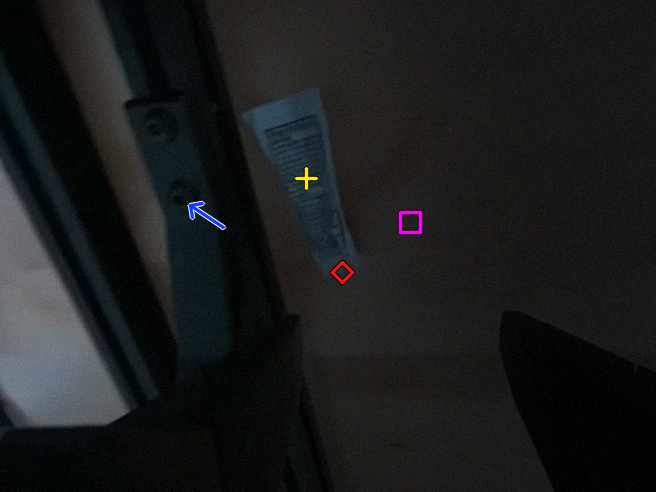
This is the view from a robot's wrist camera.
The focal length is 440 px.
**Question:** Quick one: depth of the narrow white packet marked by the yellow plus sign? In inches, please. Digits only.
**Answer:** 5.6

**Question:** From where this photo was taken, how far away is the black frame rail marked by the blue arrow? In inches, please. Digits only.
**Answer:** 5.0

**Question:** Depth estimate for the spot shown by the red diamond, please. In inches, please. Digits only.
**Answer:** 6.3

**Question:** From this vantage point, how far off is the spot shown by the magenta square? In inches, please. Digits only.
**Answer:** 5.7

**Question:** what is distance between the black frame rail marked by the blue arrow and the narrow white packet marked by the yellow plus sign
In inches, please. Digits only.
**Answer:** 1.4

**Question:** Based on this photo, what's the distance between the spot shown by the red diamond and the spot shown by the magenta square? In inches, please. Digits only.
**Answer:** 1.3

